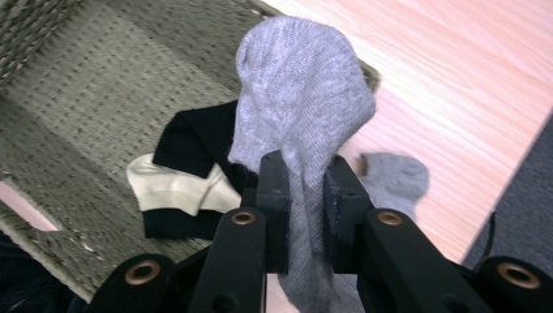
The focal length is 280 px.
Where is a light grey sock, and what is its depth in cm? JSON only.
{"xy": [394, 181], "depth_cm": 29.4}
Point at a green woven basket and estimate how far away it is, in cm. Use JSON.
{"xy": [112, 63], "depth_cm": 35.6}
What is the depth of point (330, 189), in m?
0.087
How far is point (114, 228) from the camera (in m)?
0.319
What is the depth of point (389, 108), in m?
0.330
